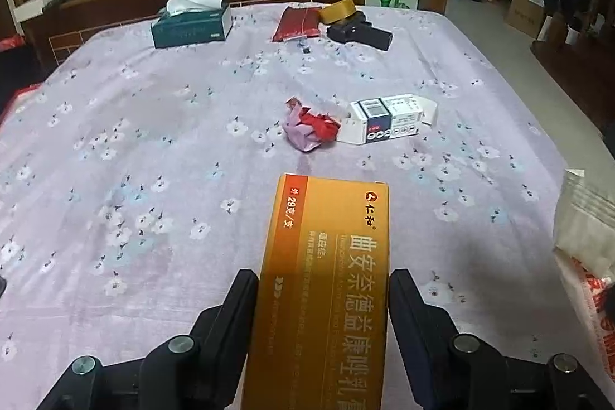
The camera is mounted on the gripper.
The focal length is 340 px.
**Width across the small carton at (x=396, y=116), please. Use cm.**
about 4.6 cm

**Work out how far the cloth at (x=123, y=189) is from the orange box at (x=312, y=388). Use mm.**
about 316 mm

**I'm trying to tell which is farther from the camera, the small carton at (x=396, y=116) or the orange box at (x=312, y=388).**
the small carton

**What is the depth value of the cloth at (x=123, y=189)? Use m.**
about 0.320 m

